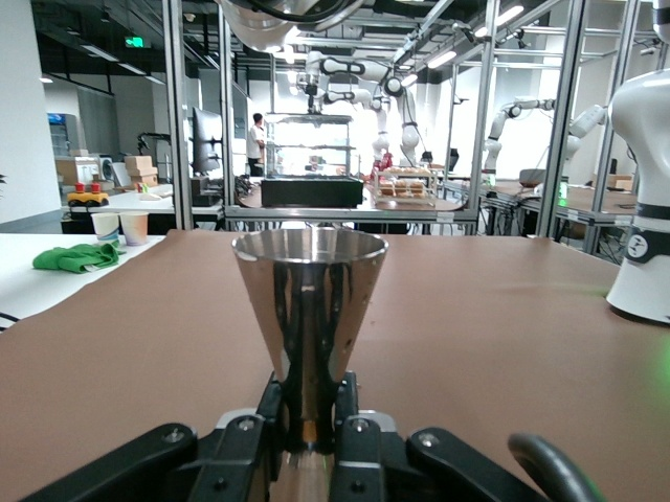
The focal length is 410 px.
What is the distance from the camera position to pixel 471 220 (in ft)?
6.270

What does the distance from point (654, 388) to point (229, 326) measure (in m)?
0.544

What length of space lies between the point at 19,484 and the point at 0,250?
981mm

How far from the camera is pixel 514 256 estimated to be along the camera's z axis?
1048 mm

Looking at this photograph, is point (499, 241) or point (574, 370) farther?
point (499, 241)

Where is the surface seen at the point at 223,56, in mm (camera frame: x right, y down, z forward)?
(-510, -884, 1793)

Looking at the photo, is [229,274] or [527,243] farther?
[527,243]

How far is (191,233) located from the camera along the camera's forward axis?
123.0 centimetres

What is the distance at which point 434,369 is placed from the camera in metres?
0.493

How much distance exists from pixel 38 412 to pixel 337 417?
0.409 metres

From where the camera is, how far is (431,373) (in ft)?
1.592

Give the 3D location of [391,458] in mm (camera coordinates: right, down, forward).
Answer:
(14, 56, 110)

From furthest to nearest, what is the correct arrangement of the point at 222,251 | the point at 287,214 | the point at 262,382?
the point at 287,214, the point at 222,251, the point at 262,382

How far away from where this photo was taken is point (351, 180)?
1927 millimetres

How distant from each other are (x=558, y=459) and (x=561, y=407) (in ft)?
1.262

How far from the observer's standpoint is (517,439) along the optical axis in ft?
0.392

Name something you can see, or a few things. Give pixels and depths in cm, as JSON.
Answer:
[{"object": "steel cone cup", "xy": [309, 314], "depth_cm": 11.1}]

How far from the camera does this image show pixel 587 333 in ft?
1.985
